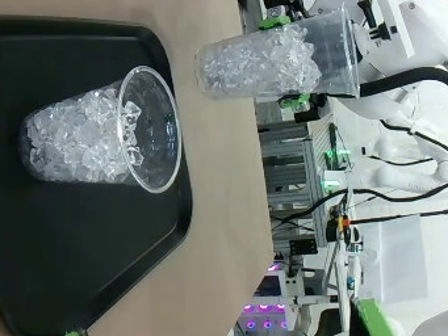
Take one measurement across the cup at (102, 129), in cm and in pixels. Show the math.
Actual size ~ 12.6 cm
Endpoints: (21, 129), (179, 129)
Apparent size = 179 - 21 = 158 px
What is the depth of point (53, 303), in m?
0.378
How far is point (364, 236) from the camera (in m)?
2.726
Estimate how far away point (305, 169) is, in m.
2.516
